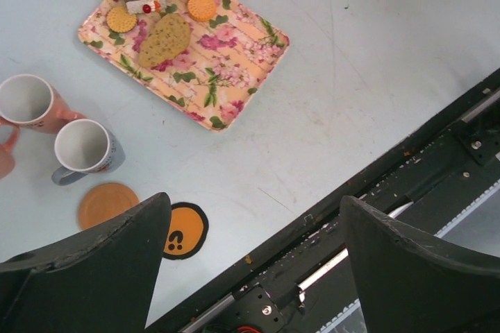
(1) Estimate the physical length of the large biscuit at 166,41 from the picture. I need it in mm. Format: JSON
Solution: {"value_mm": 99}
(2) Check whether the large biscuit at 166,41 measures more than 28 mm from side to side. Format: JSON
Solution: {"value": true}
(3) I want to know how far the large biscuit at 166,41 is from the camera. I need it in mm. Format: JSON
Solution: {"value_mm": 474}
